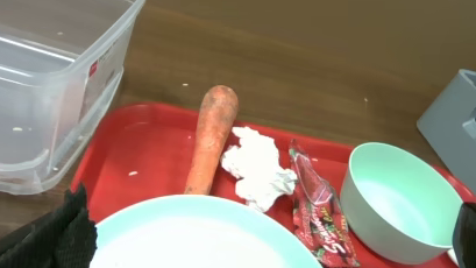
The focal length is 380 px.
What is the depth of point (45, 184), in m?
0.266
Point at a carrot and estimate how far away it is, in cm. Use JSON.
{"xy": [211, 136], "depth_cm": 32.6}
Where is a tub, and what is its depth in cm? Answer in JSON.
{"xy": [6, 77], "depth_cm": 20.4}
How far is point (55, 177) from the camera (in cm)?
27.1
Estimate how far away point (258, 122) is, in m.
0.430
